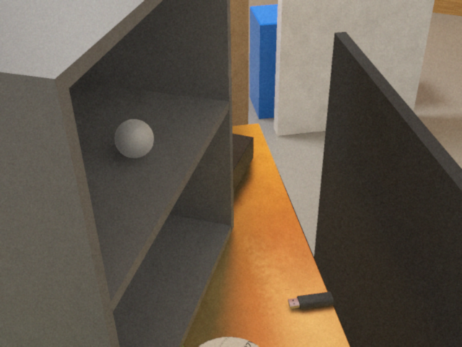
[request] From where this photo was taken, how far away is the USB stick, in centimetres?
[reply] 71.6
[request] Is the ball's width under 8cm? Answer yes or no.
[reply] Yes.
[request] Checking: how far is the ball at (133, 138) from the USB stick at (311, 301), in centimetres?
[reply] 29.9
